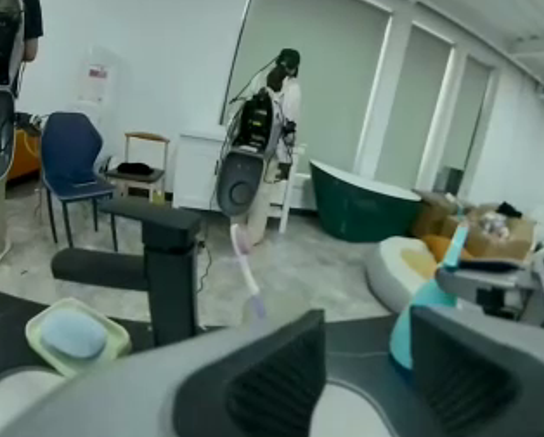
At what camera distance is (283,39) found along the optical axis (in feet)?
7.560

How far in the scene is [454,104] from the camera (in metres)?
2.523

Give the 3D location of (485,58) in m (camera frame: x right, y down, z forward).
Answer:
(2.715, -2.128, 2.273)

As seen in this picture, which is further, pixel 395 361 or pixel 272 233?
pixel 272 233

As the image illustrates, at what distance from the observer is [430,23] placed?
7.036ft

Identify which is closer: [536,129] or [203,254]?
[203,254]

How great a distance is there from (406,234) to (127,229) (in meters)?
2.546

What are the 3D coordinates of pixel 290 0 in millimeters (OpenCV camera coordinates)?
(39, -2163, 2147)

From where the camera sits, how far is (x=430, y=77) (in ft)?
8.130

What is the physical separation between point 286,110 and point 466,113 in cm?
278.0

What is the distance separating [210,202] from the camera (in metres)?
2.227

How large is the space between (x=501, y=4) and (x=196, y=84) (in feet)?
10.919

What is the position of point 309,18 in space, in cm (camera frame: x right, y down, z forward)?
(25.7, -203.0, 222.3)

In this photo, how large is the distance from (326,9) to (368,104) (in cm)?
114.6

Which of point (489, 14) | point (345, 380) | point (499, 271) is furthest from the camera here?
point (489, 14)

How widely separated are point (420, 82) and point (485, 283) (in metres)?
3.234

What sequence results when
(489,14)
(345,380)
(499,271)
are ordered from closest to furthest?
(499,271) < (345,380) < (489,14)

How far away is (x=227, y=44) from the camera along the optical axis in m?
2.268

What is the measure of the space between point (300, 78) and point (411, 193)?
1.715 meters

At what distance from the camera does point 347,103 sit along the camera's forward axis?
259.2cm

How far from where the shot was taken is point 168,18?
2.115 meters

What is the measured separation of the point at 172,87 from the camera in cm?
237.9

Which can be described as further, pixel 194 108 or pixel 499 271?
pixel 194 108
